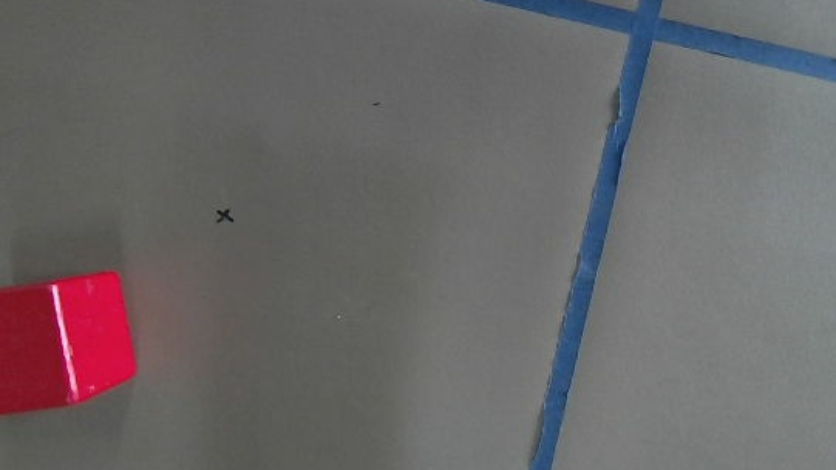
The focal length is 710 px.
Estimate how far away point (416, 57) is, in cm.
31.9
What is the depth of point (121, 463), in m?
0.333
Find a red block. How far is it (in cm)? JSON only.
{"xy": [67, 350], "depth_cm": 28.1}
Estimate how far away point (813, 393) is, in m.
0.334
